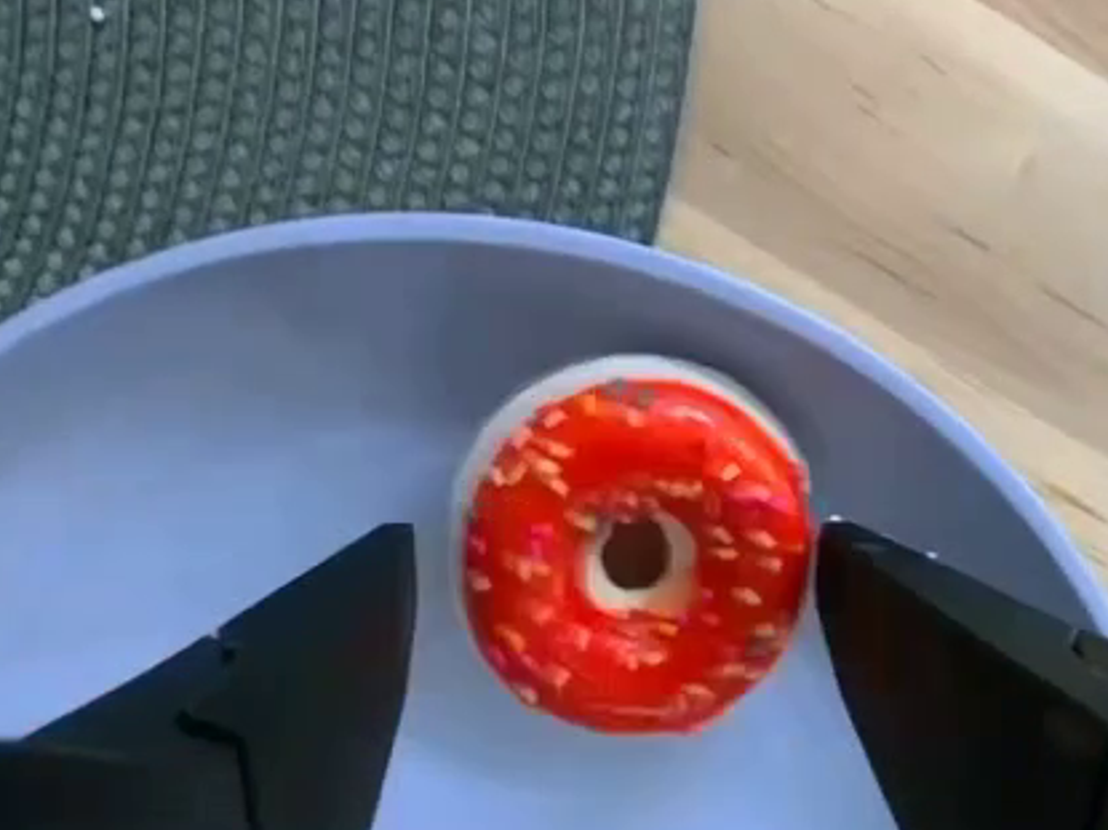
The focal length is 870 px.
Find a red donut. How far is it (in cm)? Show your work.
Position in the image: (636, 548)
Endpoints: (635, 356), (635, 732)
Span in pixels = 732 - 356 = 376 px
Physical span ~ 4.5 cm
Depth = focal length * physical span / span in pixels = 870 * 4.5 / 376 = 10.4 cm
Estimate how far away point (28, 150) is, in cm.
12.8
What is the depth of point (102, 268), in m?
0.13
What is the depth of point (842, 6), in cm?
11.9
